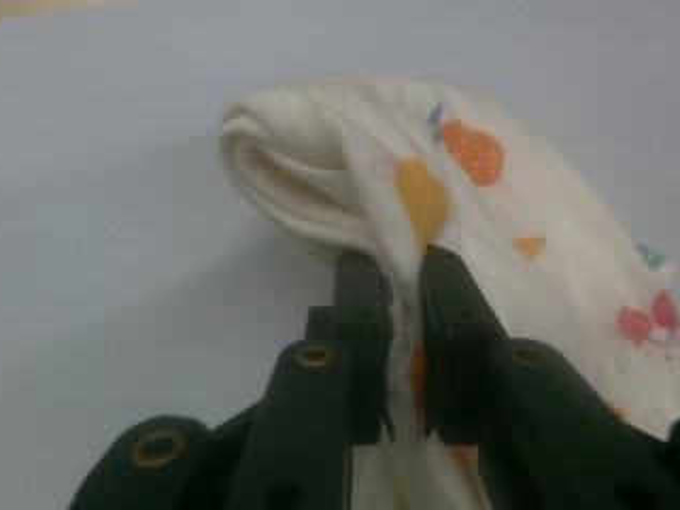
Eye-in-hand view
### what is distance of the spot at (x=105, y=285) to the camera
5 in

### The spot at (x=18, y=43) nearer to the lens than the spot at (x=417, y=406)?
no

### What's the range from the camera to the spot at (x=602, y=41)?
11 in

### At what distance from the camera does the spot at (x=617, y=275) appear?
6 in

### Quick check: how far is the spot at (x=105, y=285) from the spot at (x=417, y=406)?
4 in

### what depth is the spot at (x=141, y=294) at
5 in

